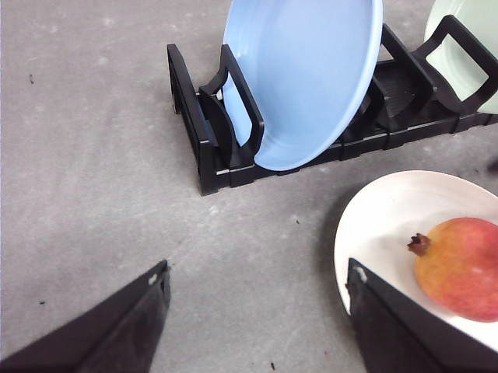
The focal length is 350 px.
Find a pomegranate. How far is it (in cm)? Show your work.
Position in the image: (461, 268)
Endpoints: (455, 218), (455, 313)
Size in pixels = 313 − 218 = 95 px
True size ≈ 7.0 cm
Distance from the camera = focal length × true size ÷ size in pixels = 350 × 7.0 ÷ 95 = 25.8 cm
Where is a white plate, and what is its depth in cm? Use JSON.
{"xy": [381, 217], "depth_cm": 33.4}
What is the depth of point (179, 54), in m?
0.326
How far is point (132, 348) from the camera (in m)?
0.093
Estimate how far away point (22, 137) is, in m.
0.350
